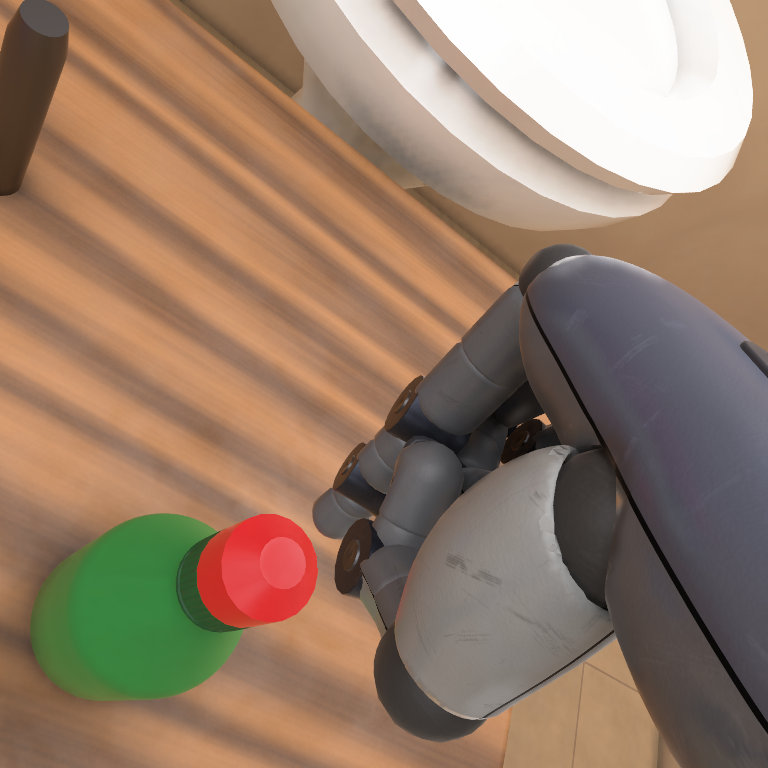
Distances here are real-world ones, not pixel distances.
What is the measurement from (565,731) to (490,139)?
4.662 ft

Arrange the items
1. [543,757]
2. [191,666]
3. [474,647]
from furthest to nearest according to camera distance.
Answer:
[543,757]
[191,666]
[474,647]

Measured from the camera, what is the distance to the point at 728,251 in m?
1.725

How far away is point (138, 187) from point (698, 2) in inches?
26.74

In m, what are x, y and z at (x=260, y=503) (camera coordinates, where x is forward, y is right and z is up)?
(0.434, -0.075, -0.072)

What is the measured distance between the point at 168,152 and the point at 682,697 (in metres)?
0.482

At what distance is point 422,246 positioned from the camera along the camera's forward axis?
0.599 metres

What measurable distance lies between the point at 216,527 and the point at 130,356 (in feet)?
0.364

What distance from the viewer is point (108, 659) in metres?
0.273

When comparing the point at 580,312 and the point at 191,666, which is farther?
the point at 191,666

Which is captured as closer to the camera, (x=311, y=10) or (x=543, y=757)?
(x=311, y=10)

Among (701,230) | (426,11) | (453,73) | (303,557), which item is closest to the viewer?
(303,557)

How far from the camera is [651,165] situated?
596mm

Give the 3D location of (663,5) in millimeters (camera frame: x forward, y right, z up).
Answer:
(808, 314, 426)

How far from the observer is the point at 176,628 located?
25.9 cm

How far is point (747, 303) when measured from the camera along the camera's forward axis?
1.835 meters

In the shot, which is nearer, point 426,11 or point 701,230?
point 426,11

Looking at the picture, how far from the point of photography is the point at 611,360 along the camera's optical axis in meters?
0.105

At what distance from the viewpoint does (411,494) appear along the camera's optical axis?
0.150m

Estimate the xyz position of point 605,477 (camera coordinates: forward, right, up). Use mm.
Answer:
(96, 30, -12)

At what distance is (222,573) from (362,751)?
0.255 m

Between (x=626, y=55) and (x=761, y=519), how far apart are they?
28.95 inches

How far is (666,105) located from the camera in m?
0.627
